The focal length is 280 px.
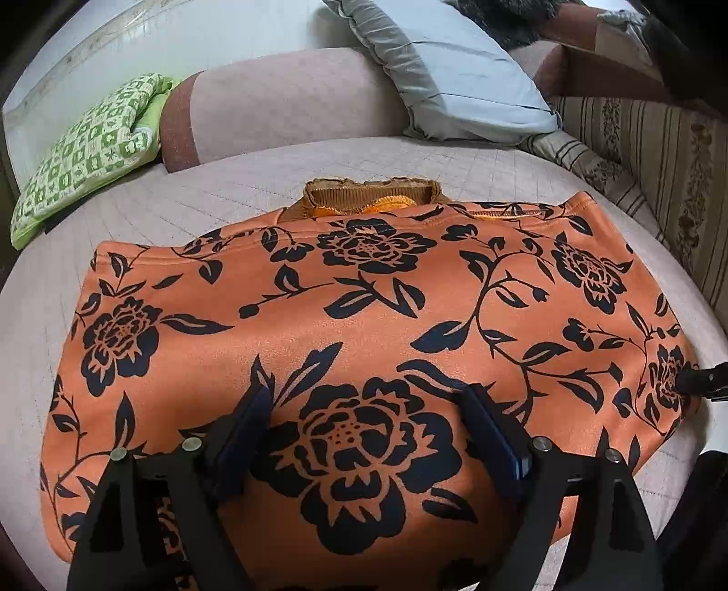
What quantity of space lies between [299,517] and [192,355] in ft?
0.28

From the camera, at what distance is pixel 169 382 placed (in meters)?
0.10

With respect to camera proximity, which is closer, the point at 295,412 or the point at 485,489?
the point at 485,489

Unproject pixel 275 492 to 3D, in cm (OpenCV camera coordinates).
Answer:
(-2.9, 6.1, 7.6)

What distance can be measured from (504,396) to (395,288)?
0.07 meters

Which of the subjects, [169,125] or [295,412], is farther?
[169,125]

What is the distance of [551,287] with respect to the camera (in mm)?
143

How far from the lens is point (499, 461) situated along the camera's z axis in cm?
6.8

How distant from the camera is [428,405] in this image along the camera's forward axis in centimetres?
10.1

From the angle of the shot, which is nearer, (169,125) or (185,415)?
(185,415)

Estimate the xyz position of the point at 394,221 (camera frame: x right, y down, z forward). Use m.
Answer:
(0.024, -0.066, 0.202)

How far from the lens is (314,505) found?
7.3 centimetres

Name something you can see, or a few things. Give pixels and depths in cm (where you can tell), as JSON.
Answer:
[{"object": "ribbed knit band", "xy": [368, 200]}, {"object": "smooth pale-blue pillow", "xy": [450, 77], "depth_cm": 30.9}, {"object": "green checked cloth pillow", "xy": [86, 150]}]

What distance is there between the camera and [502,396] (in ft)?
0.34

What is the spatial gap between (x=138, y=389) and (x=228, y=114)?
1.659 feet

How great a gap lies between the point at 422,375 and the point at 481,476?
0.05 meters

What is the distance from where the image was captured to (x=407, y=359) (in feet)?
0.38

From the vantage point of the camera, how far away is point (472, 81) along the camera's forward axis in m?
0.32
